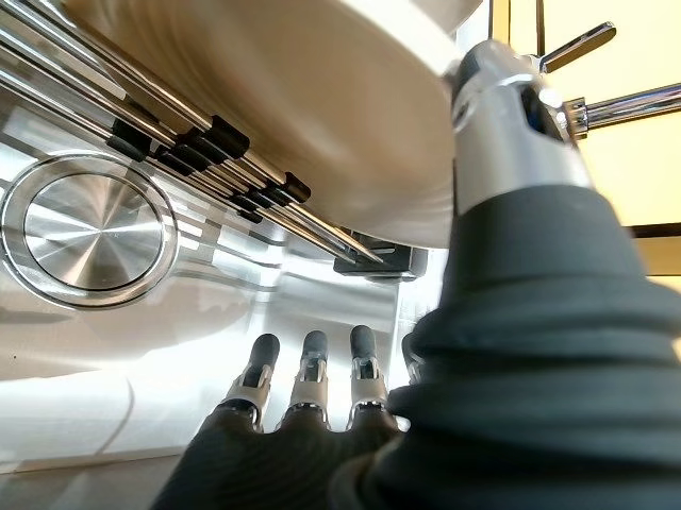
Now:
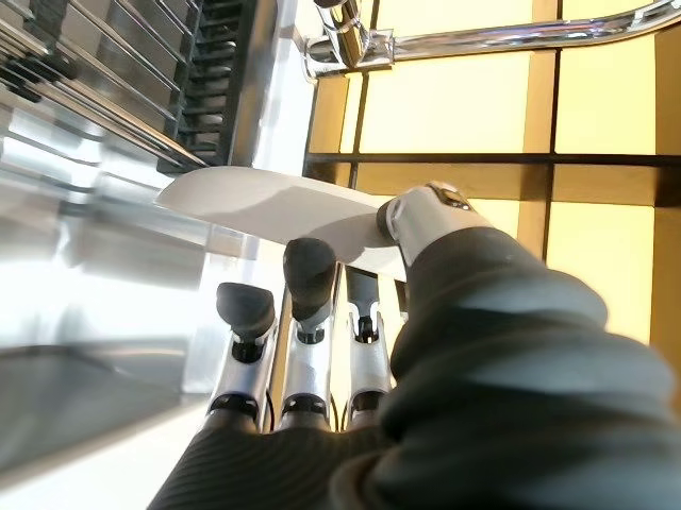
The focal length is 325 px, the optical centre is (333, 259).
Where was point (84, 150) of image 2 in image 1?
[270, 254]
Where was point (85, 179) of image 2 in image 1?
[269, 279]
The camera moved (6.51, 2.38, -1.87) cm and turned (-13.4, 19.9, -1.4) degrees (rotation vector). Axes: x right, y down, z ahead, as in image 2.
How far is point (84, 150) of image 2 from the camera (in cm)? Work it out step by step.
Match in image 1: (270, 254)
Lens distortion: small
Without the rotation = (270, 254) rotated by (13.4, -19.9, 1.4) degrees = (134, 165)
Parallax in x = 134 - 84 = 50 px
Pixels from centre = 134 - 333 = -199 px
Depth = (focal length · move right - pixels from centre · move ahead) / parallax = (325 · 6.51 - (-199) · (-1.87)) / 50 = (2115.75 - 372.13) / 50 = 1743.62 / 50 = 34.9 cm
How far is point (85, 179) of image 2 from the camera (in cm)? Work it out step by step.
Match in image 1: (269, 279)
Lens distortion: small
Without the rotation = (269, 279) rotated by (13.4, -19.9, 1.4) degrees = (135, 195)
Parallax in x = 135 - 85 = 50 px
Pixels from centre = 135 - 333 = -198 px
Depth = (focal length · move right - pixels from centre · move ahead) / parallax = (325 · 6.51 - (-198) · (-1.87)) / 50 = (2115.75 - 370.26) / 50 = 1745.49 / 50 = 34.9 cm
